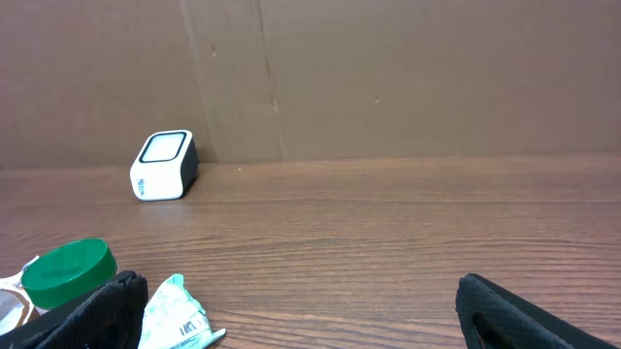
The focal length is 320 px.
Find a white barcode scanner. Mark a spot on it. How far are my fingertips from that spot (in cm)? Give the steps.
Where the fingertips would meet: pixel (307, 288), depth ~ 9.5 cm
White barcode scanner: pixel (162, 173), depth ~ 53.1 cm
Forward = object depth - fingertip depth = 53.1 - 9.5 = 43.6 cm
Right of the fingertips ~ -24.6 cm
Down from the fingertips ~ -3.5 cm
Total distance = sqrt(forward**2 + right**2 + down**2) = sqrt(43.6**2 + (-24.6)**2 + (-3.5)**2) = 50.2 cm
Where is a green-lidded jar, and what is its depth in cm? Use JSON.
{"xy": [76, 267], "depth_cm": 27.4}
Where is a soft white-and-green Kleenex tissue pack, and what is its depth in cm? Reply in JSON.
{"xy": [176, 323], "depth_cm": 27.6}
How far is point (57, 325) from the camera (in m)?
0.061
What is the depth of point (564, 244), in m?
0.357
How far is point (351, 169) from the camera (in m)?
0.593
